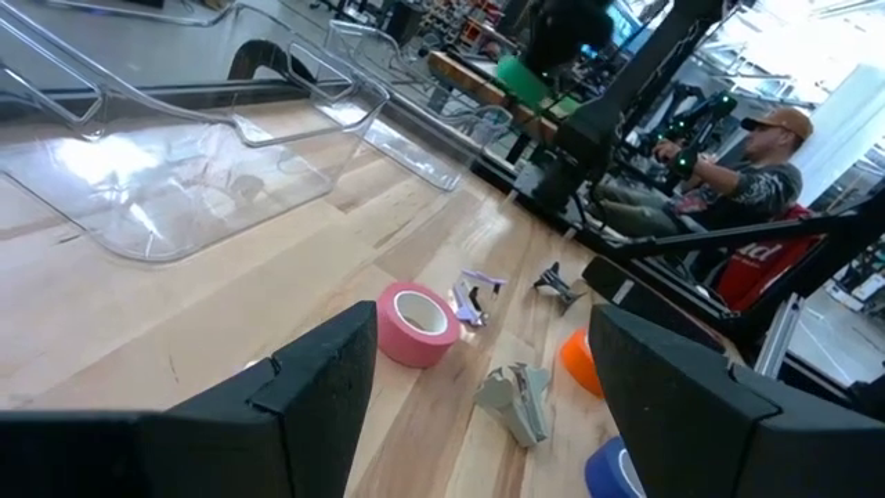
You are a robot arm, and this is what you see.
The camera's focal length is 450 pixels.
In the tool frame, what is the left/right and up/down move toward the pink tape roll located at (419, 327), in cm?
Left by 3 cm, down by 10 cm.

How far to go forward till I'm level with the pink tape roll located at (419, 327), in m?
Roughly 0.19 m.

